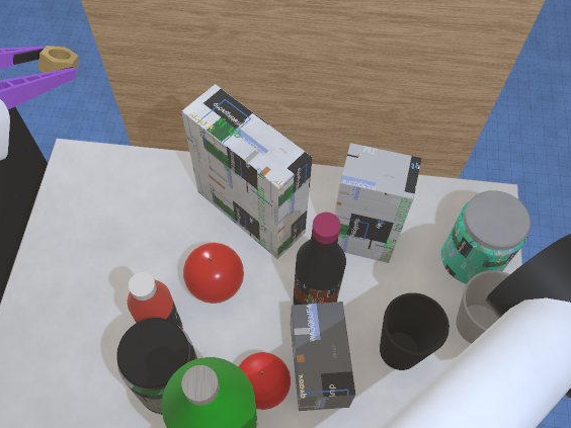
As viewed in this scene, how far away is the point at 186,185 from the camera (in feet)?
3.212

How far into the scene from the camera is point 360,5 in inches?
40.87

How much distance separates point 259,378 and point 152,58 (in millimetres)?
687

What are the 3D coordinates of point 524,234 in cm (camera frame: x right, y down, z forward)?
(29.4, 2.5, 80.7)

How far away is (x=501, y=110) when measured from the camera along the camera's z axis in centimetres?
220.8

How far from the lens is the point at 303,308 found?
0.810 meters

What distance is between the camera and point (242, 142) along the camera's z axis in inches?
30.51

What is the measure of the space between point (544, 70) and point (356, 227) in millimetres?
1728

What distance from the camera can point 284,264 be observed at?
3.016 ft

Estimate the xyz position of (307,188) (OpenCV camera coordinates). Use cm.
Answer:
(2.8, -3.2, 82.6)

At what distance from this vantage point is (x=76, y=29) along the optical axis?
2.365 meters

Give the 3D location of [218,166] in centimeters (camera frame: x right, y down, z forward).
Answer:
(-8.8, -6.2, 83.7)

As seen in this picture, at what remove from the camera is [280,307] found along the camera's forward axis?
889 millimetres

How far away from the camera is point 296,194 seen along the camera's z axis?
0.807 m
